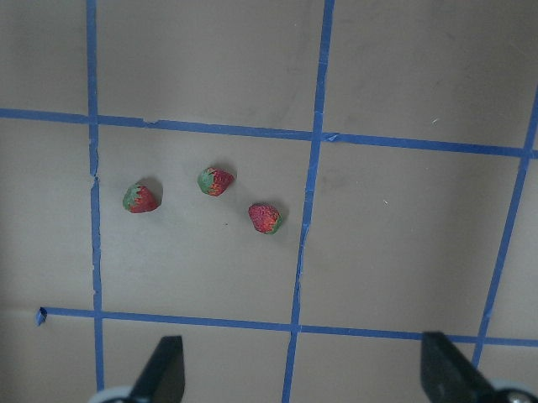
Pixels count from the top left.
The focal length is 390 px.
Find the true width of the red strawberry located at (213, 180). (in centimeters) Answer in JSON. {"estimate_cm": 3.3}
